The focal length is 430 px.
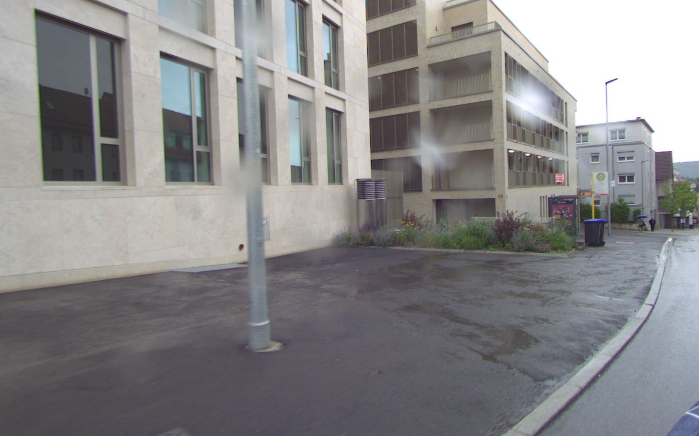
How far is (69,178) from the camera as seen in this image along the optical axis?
28.8ft

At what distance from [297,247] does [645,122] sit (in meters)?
56.0

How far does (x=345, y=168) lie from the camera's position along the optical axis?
19686 mm

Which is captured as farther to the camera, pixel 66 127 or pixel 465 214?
pixel 465 214

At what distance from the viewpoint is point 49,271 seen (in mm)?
8139

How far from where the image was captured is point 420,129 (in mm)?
28769

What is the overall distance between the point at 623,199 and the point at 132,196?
192 feet

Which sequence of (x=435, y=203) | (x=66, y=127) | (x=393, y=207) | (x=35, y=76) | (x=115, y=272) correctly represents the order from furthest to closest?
(x=435, y=203) > (x=393, y=207) > (x=115, y=272) > (x=66, y=127) > (x=35, y=76)

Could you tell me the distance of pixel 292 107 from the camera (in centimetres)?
1607

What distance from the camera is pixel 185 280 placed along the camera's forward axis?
432 inches

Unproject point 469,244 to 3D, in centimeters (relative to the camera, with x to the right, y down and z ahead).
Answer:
(430, 92, 1555)

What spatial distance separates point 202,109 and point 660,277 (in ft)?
40.3

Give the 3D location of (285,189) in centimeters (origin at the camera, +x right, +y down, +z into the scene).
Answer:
(-223, -98, 1509)

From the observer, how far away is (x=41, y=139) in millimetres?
8228

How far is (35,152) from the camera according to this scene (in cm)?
790

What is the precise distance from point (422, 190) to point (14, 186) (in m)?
23.9

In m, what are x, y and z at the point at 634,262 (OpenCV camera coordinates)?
(7.96, 1.20, 12.05)

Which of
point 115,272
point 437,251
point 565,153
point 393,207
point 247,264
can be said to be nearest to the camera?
point 115,272

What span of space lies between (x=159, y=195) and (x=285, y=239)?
5380 mm

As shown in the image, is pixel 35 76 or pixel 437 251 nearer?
pixel 35 76

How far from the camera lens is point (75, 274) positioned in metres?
8.58

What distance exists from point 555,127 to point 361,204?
26.4 m
